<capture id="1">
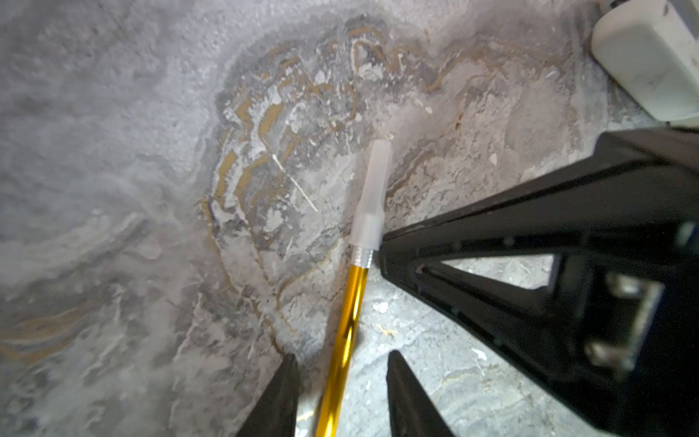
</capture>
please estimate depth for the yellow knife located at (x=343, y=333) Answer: 0.100 m
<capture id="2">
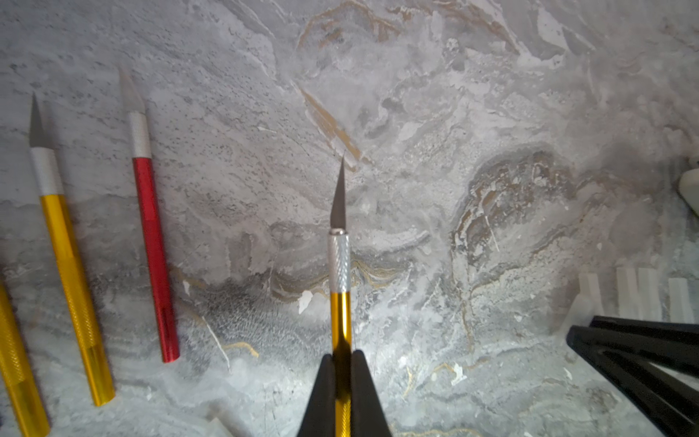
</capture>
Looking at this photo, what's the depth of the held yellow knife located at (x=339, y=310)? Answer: 0.093 m
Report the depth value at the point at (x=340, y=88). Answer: 0.145 m
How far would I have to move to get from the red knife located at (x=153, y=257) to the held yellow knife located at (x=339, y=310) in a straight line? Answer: 0.096 m
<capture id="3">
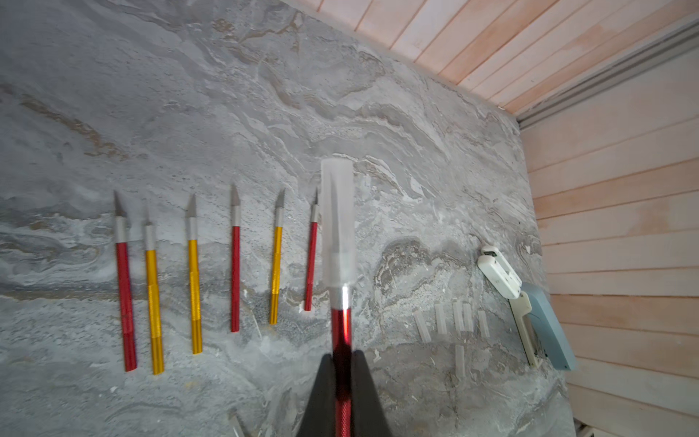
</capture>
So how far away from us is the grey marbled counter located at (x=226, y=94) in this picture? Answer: 0.269 m
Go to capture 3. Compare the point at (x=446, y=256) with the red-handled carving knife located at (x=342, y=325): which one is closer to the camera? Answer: the red-handled carving knife located at (x=342, y=325)
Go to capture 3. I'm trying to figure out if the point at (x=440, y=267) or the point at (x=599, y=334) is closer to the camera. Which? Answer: the point at (x=440, y=267)
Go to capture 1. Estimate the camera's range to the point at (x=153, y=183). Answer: 0.079 m
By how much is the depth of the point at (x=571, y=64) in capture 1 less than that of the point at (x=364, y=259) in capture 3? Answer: 0.175 m
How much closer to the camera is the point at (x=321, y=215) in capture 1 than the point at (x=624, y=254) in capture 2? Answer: 0.105 m
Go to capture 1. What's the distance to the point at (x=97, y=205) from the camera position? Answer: 0.075 m
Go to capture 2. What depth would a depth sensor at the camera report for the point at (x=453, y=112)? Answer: 0.163 m
